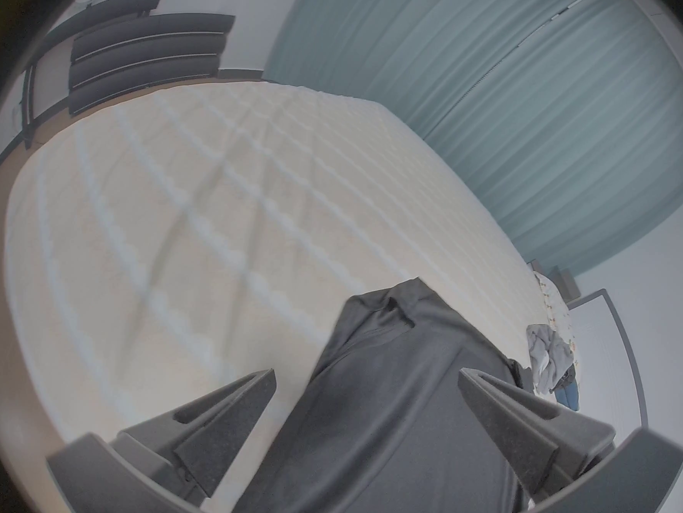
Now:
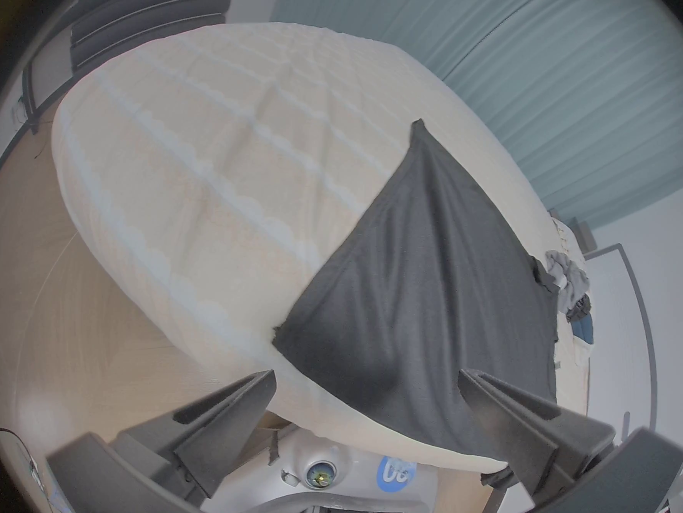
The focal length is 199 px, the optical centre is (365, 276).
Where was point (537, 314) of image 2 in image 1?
hidden
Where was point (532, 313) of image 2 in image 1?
hidden
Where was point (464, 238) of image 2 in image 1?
[417, 391]
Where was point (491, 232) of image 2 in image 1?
[457, 358]
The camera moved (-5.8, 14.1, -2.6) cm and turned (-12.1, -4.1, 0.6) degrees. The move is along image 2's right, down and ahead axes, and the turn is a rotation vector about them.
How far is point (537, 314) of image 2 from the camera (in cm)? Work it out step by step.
In image 1: hidden, so can't triangulate
Depth by eye ≈ 31.9 cm
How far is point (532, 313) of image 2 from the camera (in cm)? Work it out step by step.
In image 1: hidden, so can't triangulate
Depth by eye ≈ 30.7 cm
